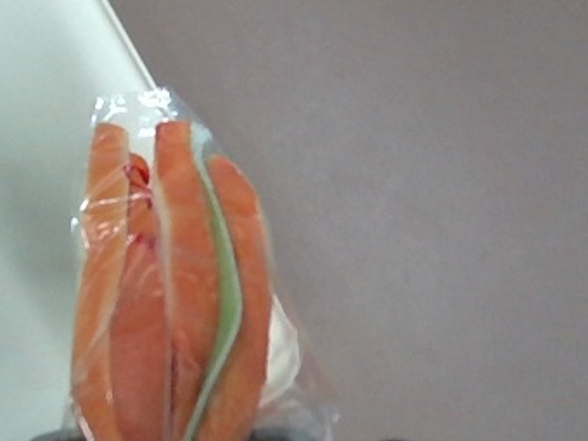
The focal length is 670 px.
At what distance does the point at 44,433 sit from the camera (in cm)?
44.4

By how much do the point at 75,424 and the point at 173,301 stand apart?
30mm

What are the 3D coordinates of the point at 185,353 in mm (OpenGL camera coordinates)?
(-21, -25, -127)

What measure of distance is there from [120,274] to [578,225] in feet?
1.31

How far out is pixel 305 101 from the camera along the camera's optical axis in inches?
17.33

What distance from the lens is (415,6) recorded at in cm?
44.1

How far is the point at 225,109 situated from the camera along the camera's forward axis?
0.43 metres

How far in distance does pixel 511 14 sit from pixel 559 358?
234 mm

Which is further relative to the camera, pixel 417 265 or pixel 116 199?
pixel 417 265

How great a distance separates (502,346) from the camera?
47.4 cm

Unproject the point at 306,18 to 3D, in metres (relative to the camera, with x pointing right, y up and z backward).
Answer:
(0.008, 0.134, -0.434)

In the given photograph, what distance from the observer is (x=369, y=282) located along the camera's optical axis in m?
0.46

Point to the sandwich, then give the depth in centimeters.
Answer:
[170, 339], 12.8 centimeters

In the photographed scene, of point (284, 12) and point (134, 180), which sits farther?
point (284, 12)

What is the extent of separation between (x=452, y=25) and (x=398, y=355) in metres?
0.22

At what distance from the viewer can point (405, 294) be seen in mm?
462

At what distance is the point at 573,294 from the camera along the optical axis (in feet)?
1.56

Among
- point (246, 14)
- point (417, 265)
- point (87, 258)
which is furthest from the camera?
point (417, 265)
